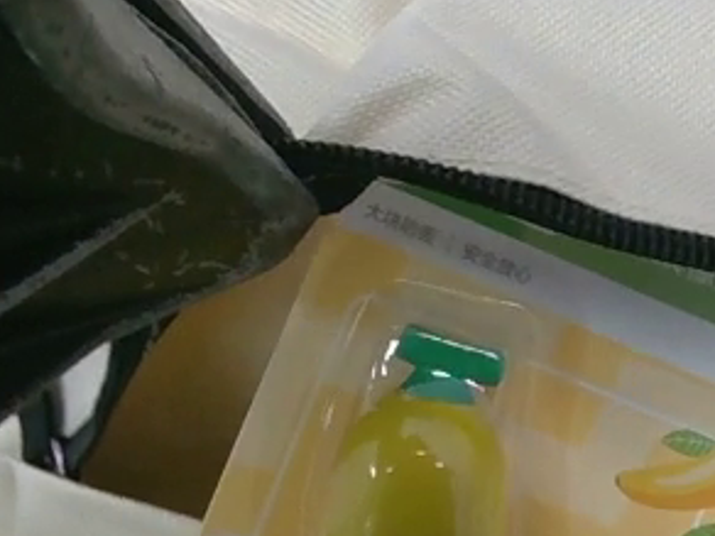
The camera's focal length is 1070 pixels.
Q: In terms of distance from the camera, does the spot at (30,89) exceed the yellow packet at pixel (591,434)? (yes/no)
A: no
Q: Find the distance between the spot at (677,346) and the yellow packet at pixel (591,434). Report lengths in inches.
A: 0.7 inches
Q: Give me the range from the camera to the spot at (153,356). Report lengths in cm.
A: 19.7 centimeters
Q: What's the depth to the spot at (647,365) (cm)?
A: 14.9 centimeters
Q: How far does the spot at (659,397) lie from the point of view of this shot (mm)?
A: 150 millimeters
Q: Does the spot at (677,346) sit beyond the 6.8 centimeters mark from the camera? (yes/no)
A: yes
